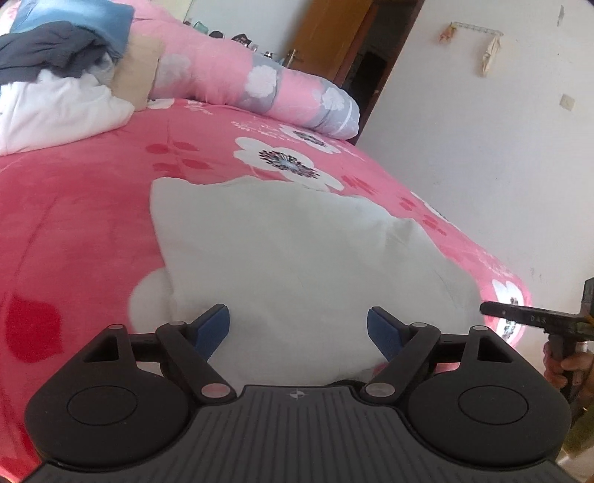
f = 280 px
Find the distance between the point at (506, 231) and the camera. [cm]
120.3
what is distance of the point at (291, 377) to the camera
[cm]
16.6
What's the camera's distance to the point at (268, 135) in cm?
73.0
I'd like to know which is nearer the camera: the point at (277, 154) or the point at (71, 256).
point at (71, 256)
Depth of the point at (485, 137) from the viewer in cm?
128.4
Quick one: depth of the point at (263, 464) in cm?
3.9
